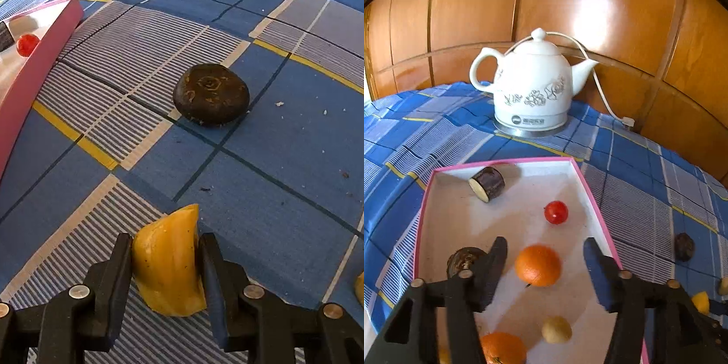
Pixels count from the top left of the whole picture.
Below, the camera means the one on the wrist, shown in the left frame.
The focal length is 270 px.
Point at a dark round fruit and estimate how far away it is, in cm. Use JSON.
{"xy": [211, 93], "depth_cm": 14.9}
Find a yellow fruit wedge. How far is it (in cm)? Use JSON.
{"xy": [169, 262], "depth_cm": 10.2}
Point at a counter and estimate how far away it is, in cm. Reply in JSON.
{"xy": [302, 169], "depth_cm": 14.0}
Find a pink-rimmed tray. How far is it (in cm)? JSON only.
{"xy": [10, 125], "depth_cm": 17.2}
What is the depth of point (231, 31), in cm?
21.0
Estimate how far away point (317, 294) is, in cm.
10.6
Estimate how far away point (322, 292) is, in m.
0.105
